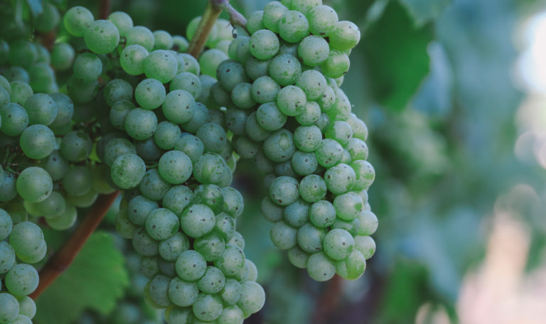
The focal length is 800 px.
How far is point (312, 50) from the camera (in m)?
0.304
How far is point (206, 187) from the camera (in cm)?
30.1
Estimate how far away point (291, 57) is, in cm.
30.8
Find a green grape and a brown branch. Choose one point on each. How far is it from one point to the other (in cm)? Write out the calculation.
Green grape: at (25, 239), depth ≈ 29.3 cm
Brown branch: at (74, 242), depth ≈ 36.5 cm
Offset across the image ≈ 0.9 cm
Depth offset = 36.5 − 29.3 = 7.2 cm
Distance = √(offset across the image² + depth offset²) = √(0.9² + 7.2²) = 7.3 cm
